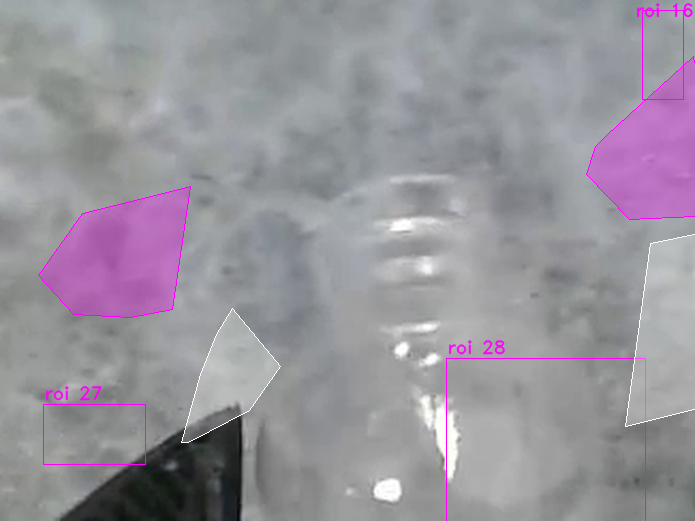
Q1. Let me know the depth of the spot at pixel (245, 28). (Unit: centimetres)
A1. 12.3

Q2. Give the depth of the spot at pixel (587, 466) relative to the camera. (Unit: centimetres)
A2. 15.0

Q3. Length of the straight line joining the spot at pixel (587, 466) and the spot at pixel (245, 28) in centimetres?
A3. 8.4

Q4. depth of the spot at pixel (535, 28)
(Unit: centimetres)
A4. 12.5

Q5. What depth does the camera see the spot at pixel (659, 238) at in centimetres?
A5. 13.7

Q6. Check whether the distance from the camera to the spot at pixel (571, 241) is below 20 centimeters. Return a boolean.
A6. true

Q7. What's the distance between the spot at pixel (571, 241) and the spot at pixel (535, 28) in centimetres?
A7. 3.1

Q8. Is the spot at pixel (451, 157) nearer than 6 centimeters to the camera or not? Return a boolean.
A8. false

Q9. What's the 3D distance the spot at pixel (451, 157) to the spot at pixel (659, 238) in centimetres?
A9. 3.2

